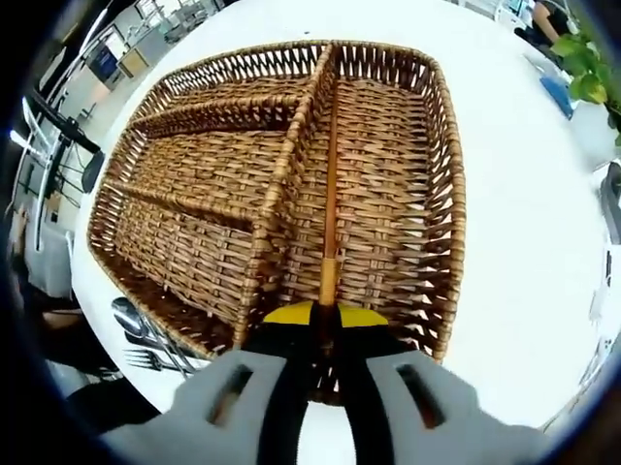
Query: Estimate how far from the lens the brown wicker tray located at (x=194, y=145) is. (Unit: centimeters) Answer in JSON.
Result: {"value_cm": 17.5}
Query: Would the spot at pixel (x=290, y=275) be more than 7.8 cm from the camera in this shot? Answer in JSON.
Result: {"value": true}
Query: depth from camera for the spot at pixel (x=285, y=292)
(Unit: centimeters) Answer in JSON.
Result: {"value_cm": 12.8}
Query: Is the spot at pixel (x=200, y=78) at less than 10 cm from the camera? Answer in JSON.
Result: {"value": false}
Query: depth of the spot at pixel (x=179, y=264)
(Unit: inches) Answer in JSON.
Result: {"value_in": 5.6}
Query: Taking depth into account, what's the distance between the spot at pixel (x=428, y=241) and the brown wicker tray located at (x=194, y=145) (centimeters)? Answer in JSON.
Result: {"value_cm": 22.7}
